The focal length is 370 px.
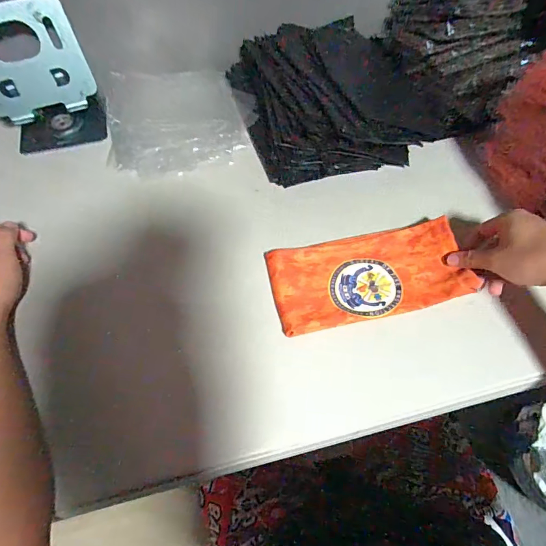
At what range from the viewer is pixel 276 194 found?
22.23 inches

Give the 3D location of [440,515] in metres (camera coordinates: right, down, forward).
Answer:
(0.217, 0.315, 0.446)

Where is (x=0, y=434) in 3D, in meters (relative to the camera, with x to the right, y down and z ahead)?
(-0.261, 0.157, 0.362)

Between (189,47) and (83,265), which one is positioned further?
(189,47)

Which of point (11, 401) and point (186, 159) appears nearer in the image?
point (11, 401)

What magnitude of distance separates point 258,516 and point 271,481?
4.8 cm

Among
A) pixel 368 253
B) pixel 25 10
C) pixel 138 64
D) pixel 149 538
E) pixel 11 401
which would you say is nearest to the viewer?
pixel 11 401

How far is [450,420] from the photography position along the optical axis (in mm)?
549

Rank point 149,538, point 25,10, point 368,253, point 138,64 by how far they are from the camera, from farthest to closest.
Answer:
point 149,538 > point 138,64 > point 25,10 > point 368,253

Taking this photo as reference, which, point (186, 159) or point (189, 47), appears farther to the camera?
point (189, 47)

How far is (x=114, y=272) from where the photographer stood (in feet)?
1.808

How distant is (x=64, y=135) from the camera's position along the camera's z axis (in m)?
0.639

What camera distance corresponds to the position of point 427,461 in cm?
50.4

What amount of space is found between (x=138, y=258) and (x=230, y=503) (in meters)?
0.375

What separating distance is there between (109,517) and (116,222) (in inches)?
29.88

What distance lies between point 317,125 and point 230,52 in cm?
29.7

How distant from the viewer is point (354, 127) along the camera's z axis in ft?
1.704

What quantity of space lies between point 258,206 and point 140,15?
1.101 feet

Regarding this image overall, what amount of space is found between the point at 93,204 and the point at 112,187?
3.7 centimetres

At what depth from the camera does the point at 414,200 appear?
0.556m

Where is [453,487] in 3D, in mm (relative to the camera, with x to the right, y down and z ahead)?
(249, 296, 477)

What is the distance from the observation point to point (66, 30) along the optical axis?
0.546 meters

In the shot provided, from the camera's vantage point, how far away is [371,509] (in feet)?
1.533
